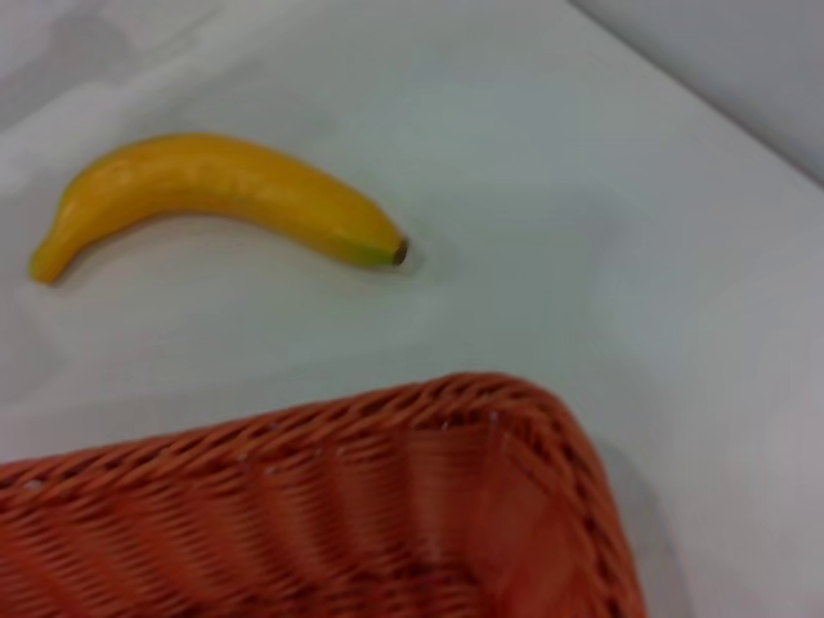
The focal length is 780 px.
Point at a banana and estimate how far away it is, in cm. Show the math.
Location: (220, 193)
Edges: (56, 211), (366, 196)
Size in the image = √((366 − 56)² + (211 − 196)²) = 310 px
Real size ≈ 13.8 cm
Distance from the camera = focal length × real size ÷ size in the image = 780 × 13.8 ÷ 310 = 34.7 cm
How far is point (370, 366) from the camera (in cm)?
33.7
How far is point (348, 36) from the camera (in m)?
0.446
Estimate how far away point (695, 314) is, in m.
0.338
